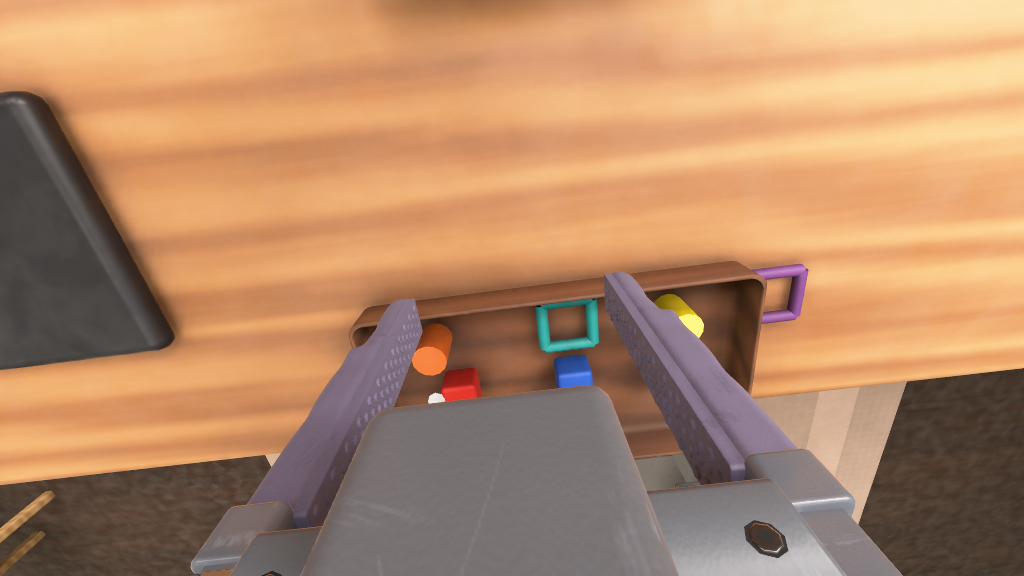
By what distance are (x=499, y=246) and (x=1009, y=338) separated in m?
0.386

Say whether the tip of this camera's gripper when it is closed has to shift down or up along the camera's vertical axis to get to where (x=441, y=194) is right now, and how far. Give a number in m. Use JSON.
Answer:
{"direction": "up", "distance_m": 0.064}

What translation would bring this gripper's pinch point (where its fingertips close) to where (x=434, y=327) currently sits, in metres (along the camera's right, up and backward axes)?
(-0.052, -0.020, -0.095)

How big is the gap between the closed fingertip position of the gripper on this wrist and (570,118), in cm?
12.2

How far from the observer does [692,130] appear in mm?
226

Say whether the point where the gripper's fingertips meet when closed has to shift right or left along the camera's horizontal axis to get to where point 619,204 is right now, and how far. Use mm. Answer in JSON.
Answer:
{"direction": "right", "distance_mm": 68}

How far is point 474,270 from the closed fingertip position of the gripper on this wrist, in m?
0.095

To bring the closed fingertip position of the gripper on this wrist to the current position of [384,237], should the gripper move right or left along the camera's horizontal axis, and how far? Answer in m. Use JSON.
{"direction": "left", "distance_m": 0.081}

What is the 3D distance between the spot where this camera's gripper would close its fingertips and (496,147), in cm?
10.8

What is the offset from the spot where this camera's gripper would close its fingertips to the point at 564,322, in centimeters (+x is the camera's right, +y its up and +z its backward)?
(3.7, -1.8, -10.3)

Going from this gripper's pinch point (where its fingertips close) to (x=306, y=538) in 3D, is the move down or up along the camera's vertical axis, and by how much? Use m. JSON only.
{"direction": "down", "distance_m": 0.031}

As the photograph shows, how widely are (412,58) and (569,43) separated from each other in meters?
0.085

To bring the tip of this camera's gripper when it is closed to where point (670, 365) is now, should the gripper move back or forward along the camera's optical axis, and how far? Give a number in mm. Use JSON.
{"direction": "back", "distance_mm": 66}

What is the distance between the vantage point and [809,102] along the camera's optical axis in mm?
222

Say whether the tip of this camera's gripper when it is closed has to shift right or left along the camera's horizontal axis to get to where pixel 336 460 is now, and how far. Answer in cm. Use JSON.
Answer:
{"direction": "left", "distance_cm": 3.9}

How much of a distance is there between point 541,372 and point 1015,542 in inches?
103.08

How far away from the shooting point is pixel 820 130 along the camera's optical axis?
0.747 feet

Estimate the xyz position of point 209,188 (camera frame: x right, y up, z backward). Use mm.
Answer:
(-183, 60, -234)

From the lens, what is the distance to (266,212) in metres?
0.240

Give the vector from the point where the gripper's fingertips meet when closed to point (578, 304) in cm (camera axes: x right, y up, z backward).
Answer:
(4.5, -0.4, -8.8)
